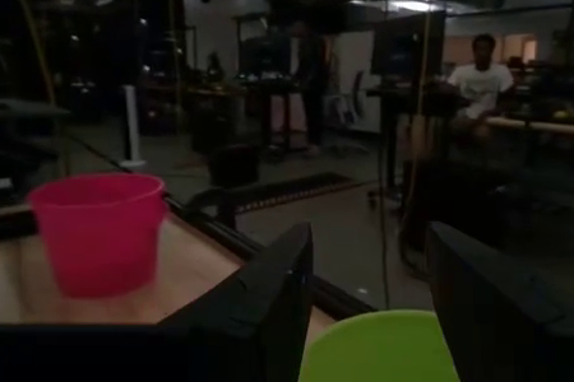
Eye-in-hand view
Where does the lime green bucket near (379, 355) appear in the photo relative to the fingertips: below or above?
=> below
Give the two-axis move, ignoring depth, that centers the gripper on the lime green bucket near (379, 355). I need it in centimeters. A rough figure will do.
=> 2 cm right and 13 cm down
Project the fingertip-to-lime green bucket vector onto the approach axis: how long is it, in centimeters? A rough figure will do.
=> 9 cm
